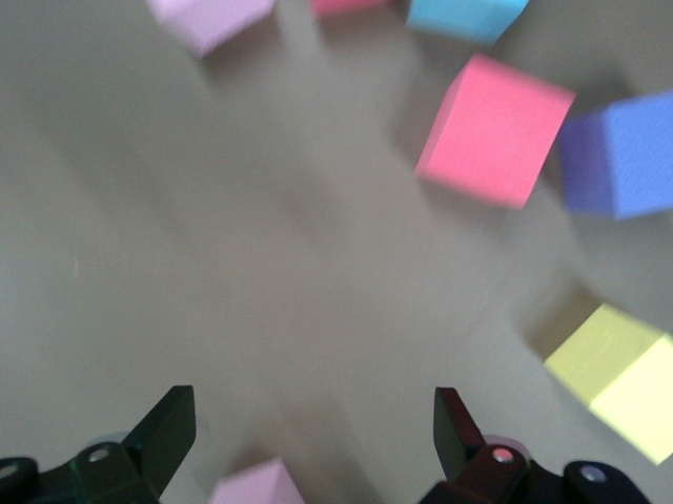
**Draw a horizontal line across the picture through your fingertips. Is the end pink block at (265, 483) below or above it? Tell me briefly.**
In the picture, the end pink block at (265, 483) is below the fingertips.

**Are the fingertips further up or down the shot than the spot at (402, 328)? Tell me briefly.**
The fingertips are further down in the shot.

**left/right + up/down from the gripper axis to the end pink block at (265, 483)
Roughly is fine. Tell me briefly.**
Go 0.05 m to the left and 0.13 m down.

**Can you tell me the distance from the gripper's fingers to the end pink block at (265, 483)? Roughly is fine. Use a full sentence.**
The end pink block at (265, 483) is located 0.19 m from the end effector's fingertips.

